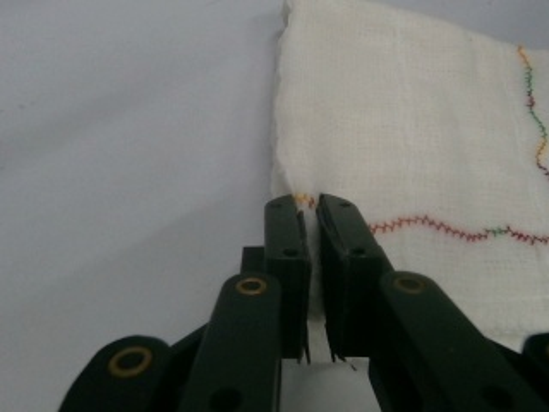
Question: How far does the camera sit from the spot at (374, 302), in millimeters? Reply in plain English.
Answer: From the lens, the spot at (374, 302) is about 71 millimeters away.

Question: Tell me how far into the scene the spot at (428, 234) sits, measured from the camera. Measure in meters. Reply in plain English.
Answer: In camera coordinates, the spot at (428, 234) has a depth of 0.099 meters.

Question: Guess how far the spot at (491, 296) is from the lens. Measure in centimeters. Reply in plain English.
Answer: The estimated depth of the spot at (491, 296) from the camera is 9.7 centimeters.

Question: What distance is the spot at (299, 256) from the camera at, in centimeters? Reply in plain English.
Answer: Along the camera's viewing axis, the spot at (299, 256) is 7.2 centimeters out.

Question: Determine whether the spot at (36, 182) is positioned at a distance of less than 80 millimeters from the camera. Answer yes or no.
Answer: No.

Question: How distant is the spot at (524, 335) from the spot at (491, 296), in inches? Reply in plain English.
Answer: A string stretched from the spot at (491, 296) to the spot at (524, 335) would measure 0.5 inches.

